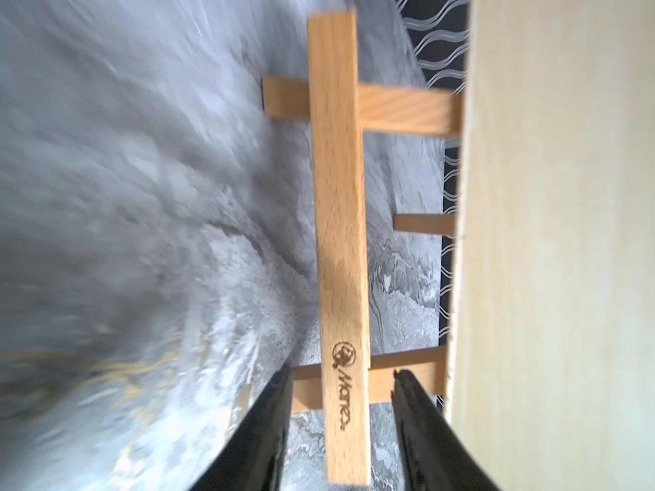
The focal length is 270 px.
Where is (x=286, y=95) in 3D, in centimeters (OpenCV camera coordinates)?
(-2.1, -7.5, 14.6)

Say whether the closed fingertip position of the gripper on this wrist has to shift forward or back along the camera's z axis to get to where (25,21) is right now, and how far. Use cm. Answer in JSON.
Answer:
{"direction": "back", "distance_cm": 2.0}

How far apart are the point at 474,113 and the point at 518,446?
0.508ft

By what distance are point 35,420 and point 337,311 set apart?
9.5 cm

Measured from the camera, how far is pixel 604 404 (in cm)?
12.6

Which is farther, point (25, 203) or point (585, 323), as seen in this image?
point (585, 323)

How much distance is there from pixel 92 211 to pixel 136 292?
2.9cm

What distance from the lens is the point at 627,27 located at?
110 mm

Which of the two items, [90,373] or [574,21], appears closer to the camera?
[90,373]

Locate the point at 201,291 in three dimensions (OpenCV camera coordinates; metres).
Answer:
(-0.053, 0.018, 0.123)

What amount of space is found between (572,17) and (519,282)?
117 mm

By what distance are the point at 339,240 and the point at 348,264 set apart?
0.035 ft

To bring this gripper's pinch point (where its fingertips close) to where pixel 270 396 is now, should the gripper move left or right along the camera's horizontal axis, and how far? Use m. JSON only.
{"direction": "left", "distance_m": 0.023}

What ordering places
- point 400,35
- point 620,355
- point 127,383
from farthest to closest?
1. point 400,35
2. point 620,355
3. point 127,383

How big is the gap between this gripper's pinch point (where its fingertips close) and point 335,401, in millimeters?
35

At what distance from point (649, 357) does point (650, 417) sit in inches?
1.08

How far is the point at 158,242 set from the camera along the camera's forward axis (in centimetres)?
10.7

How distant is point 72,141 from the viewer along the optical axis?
8.6cm

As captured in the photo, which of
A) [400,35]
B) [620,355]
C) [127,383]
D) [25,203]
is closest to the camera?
[25,203]

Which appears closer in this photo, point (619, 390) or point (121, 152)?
point (121, 152)

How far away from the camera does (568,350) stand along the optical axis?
127 mm

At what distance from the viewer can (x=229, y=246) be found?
0.437 ft

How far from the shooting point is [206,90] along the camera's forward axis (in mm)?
120

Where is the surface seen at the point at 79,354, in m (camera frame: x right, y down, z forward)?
(-0.075, 0.031, 0.091)

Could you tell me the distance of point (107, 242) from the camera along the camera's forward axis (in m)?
0.095

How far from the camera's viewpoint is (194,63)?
0.378 ft

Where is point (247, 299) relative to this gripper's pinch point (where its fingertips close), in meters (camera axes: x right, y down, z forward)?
(-0.047, -0.021, 0.046)
